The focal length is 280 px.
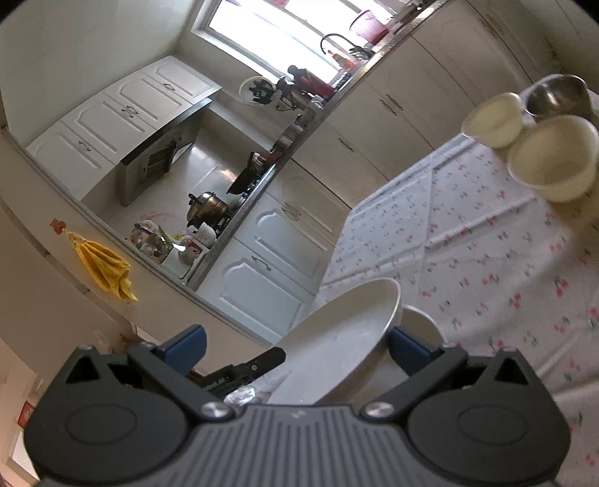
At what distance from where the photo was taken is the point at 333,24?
1.398 metres

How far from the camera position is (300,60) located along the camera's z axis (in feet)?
5.545

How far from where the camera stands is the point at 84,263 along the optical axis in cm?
70.9

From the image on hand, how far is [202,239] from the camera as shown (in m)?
1.254

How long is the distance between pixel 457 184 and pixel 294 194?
1.461 metres

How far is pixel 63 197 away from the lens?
73.9 centimetres

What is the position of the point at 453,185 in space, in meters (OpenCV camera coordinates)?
(0.208, -0.101, 0.325)

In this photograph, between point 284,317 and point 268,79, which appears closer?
point 284,317

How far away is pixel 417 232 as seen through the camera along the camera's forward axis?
33.8 centimetres

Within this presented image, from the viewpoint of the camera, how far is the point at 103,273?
0.730 metres

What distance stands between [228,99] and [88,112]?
3.622 feet

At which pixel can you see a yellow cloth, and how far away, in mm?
(109, 269), 741 mm

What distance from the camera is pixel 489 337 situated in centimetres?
16.7

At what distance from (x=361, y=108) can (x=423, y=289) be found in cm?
137.3

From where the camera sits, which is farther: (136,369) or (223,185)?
(223,185)

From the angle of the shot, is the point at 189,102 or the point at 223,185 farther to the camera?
the point at 223,185

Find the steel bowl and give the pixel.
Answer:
(557, 97)

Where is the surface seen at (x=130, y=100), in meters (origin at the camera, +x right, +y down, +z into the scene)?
(-1.101, -1.044, 1.357)

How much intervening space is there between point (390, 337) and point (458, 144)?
400 mm
